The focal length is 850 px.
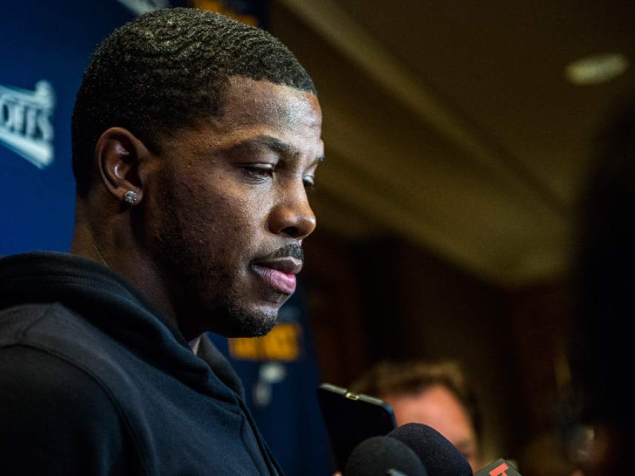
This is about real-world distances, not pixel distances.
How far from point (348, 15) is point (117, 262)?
7.81 feet

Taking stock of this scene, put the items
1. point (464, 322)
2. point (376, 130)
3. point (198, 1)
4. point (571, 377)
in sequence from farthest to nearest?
point (464, 322), point (376, 130), point (198, 1), point (571, 377)

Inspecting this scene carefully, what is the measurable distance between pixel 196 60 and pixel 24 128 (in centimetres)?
65

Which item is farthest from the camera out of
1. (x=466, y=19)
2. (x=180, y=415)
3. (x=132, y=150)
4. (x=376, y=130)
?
(x=376, y=130)

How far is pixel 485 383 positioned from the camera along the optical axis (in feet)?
20.8

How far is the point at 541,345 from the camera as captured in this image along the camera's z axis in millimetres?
7052

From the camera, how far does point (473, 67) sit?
369cm

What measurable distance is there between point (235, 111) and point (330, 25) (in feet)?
7.49

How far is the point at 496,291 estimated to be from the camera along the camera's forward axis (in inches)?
282

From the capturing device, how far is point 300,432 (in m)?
2.19

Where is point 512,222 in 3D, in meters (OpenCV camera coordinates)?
(1.40, -0.11, 6.12)

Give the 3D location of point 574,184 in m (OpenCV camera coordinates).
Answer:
(0.13, -0.03, 0.45)

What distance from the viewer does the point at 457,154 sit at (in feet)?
15.4

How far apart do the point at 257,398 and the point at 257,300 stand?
3.65ft

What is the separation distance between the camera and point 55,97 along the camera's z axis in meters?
1.62

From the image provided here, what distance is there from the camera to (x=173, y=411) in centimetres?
82

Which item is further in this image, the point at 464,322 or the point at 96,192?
the point at 464,322

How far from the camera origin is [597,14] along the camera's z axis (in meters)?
3.38

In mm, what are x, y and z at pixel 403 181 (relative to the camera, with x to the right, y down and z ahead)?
(503, -332, 4973)

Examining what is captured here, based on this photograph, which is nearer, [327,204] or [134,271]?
[134,271]

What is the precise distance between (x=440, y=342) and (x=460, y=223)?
2.80ft

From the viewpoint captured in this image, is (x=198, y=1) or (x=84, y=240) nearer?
(x=84, y=240)

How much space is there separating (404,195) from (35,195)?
12.2ft
